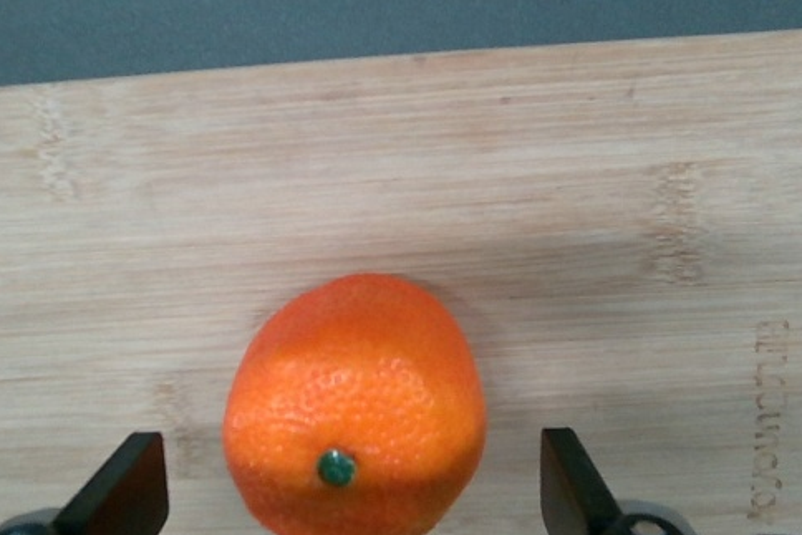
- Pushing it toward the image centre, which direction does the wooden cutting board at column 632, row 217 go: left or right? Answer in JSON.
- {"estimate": "left"}
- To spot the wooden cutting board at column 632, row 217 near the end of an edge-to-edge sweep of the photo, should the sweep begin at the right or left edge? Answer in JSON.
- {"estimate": "left"}
